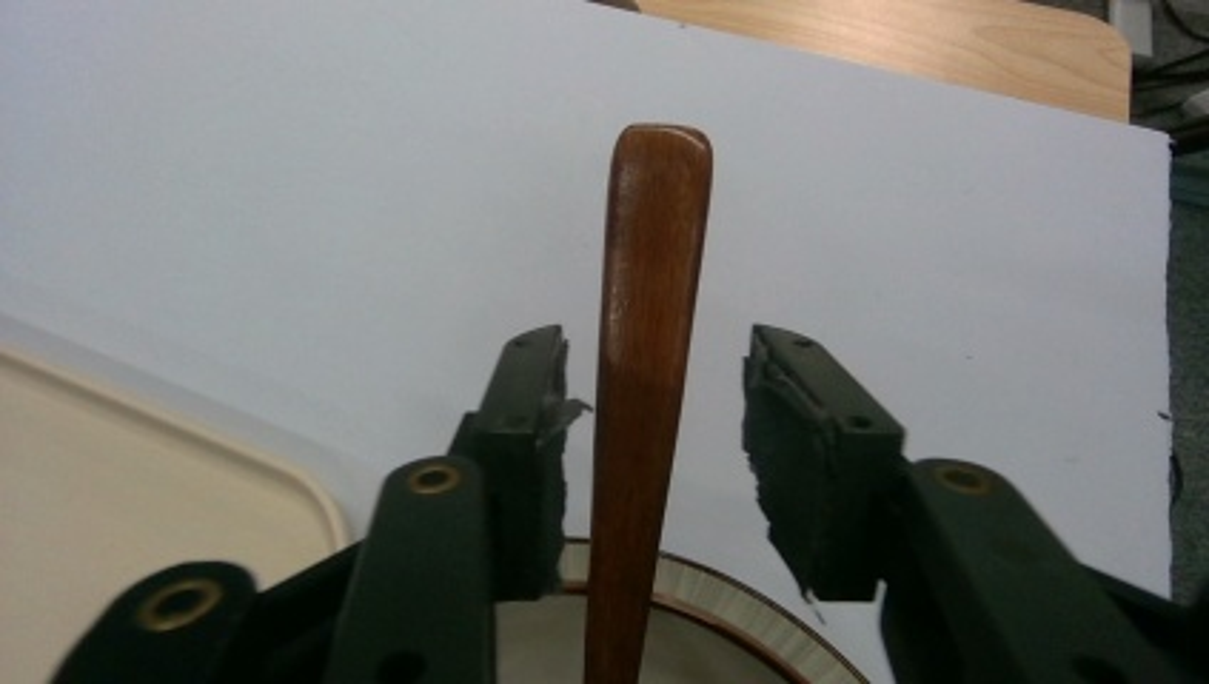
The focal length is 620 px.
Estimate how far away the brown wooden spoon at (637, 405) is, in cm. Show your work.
Actual size: about 1.1 cm
Endpoints: (596, 401), (678, 409)
Apparent size = sqrt((678 - 596)^2 + (409 - 401)^2) = 82 px
Depth = focal length * actual size / apparent size = 620 * 1.1 / 82 = 8.3 cm
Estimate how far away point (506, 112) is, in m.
0.258
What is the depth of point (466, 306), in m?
0.216
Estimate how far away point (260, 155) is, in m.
0.251
